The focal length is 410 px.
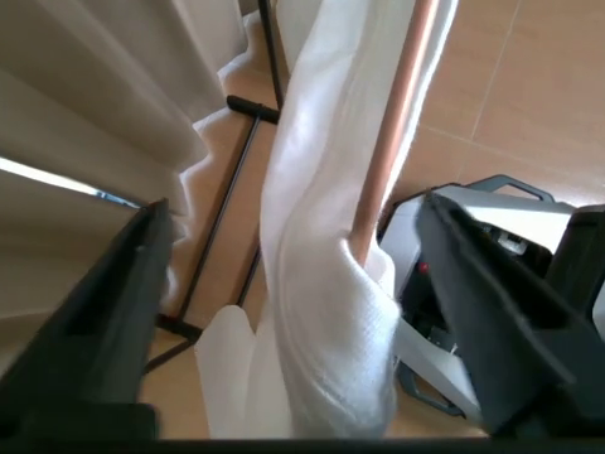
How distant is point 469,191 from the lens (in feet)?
3.53

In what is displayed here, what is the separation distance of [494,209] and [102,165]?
0.92 metres

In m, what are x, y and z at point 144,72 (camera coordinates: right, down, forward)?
(-0.314, -0.307, 0.779)

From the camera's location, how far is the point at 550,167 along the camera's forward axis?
1.32 metres

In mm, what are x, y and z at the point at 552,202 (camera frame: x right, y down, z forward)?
(602, -59, 1038)

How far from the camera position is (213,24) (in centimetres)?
101.9

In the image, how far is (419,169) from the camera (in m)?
1.32

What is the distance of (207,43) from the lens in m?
1.03

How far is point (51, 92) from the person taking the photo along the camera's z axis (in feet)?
1.83

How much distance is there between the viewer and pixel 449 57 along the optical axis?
1.33 metres

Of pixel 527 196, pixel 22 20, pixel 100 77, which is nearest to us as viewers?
pixel 22 20

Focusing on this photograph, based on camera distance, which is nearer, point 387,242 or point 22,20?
point 22,20

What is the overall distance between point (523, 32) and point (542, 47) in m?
0.07

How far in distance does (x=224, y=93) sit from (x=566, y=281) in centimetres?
110.9

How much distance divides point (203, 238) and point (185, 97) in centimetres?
45.6

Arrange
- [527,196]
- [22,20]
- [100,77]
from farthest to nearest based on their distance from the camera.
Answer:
[527,196]
[100,77]
[22,20]

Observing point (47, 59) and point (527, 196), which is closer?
point (47, 59)

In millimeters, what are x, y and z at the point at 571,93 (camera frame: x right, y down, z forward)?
(829, -412, 1331)

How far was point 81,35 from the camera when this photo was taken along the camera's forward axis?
57.2cm

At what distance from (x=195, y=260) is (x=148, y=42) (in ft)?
2.32

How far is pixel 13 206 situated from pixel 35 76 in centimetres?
19.2

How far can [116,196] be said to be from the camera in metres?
0.84

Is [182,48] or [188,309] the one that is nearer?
[182,48]
